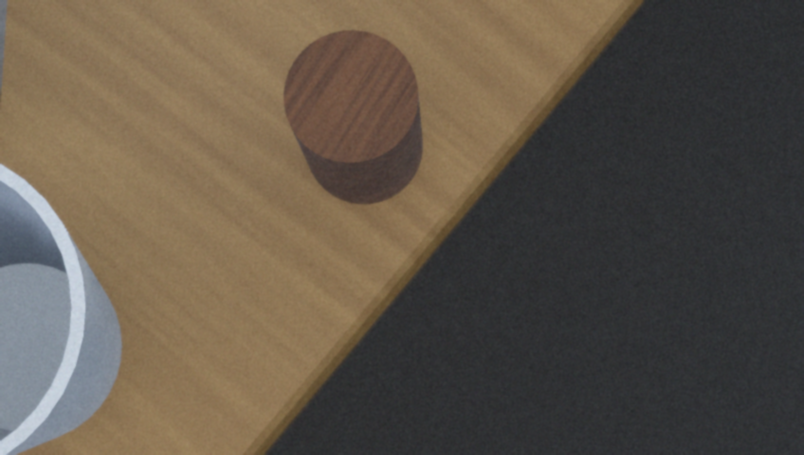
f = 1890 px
Please tell me the depth of the cylinder at x=356, y=116 as seen from the camera. (in millimeters) A rough figure will do.
approximately 449 millimetres
From this vantage point, how far off is the spot at x=303, y=174 (millimeters)? A rough figure will do.
approximately 516 millimetres
How far does the camera sit from the spot at x=11, y=418 (millimeters)? A rough figure will do.
approximately 505 millimetres
